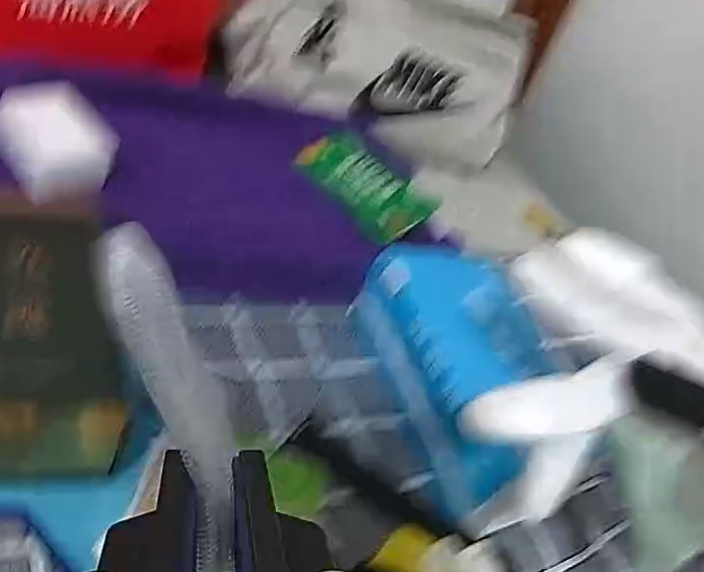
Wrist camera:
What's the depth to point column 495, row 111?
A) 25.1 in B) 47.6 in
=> A
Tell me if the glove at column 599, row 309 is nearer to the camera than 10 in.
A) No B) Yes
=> B
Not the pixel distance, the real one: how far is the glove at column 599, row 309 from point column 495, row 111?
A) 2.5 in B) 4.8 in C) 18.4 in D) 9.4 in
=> C
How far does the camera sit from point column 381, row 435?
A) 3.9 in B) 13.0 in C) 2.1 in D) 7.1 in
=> B
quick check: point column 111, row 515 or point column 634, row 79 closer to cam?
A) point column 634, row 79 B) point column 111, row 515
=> B
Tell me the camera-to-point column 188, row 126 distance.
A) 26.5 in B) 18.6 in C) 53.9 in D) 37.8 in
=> B
